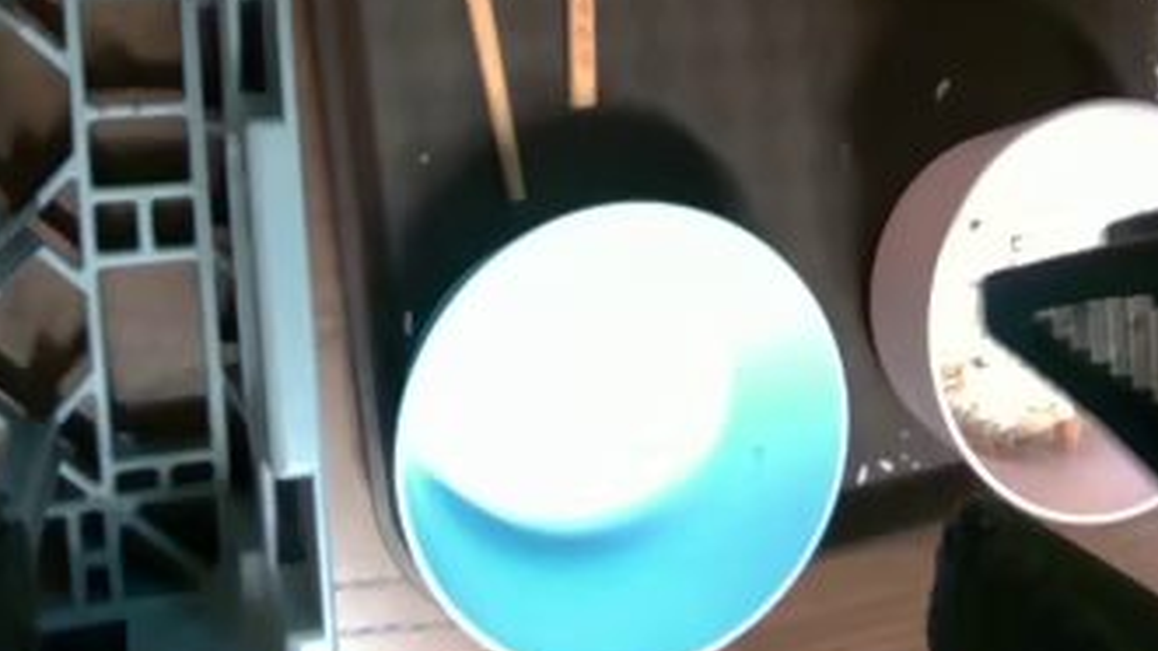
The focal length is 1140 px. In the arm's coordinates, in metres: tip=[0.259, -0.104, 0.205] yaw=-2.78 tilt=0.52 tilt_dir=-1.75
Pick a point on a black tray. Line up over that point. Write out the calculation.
Black tray: at (862, 12)
Going straight down, the gripper lands at: (283, 337)
Gap right in the picture ≈ 0.186 m
Gap up in the picture ≈ 0.077 m
Picture right, in the arm's axes = (cos(yaw), sin(yaw)) = (cos(-2.78), sin(-2.78)) = (-0.935, -0.354)
Picture up, in the arm's axes = (-sin(yaw), cos(yaw)) = (0.354, -0.935)
Move = gap right × picture right + gap up × picture up = 0.186 × (-0.935, -0.354) + 0.077 × (0.354, -0.935) = (-0.147, -0.138) m
New position = tip + move = (0.259, -0.104) + (-0.147, -0.138) = (0.112, -0.242) m
Length of the move = √((-0.147)² + (-0.138)²) = 0.202 m
Lined up to begin with (within 0.02 m)? 0.202 ≥ 0.02, so no
